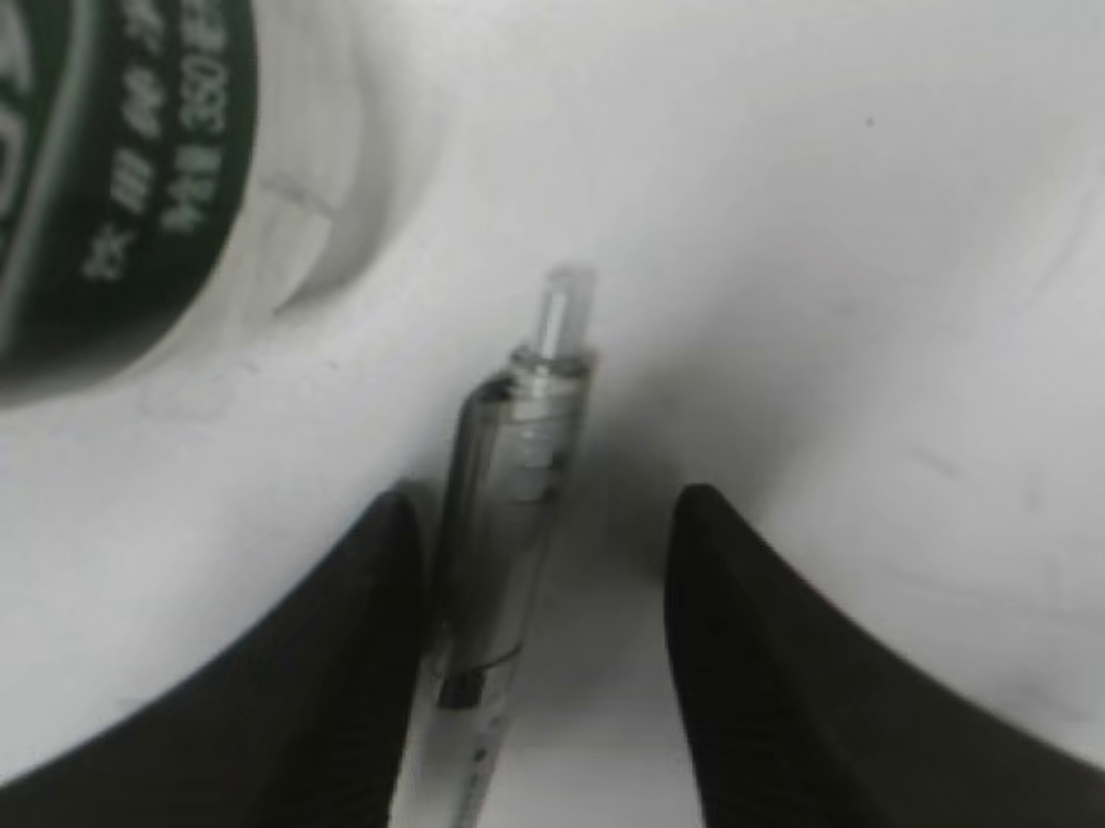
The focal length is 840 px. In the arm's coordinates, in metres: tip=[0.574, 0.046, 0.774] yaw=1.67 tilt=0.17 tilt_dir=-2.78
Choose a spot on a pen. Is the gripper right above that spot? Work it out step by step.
Pen: at (510, 518)
Going straight down, the gripper lands at: (548, 559)
Error right in the picture ≈ -0.005 m
Error up in the picture ≈ 0.012 m
Picture right, in the arm's axes = (cos(yaw), sin(yaw)) = (cos(1.67), sin(1.67)) = (-0.099, 0.995)
Picture up, in the arm's axes = (-sin(yaw), cos(yaw)) = (-0.995, -0.099)
Move = error right × picture right + error up × picture up = -0.005 × (-0.099, 0.995) + 0.012 × (-0.995, -0.099) = (-0.011, -0.006) m
Target = tip + move = (0.574, 0.046) + (-0.011, -0.006) = (0.563, 0.040) m
Distance to move = √((-0.011)² + (-0.006)²) = 0.013 m
Lined up (within 0.02 m)? 0.013 < 0.02, so yes
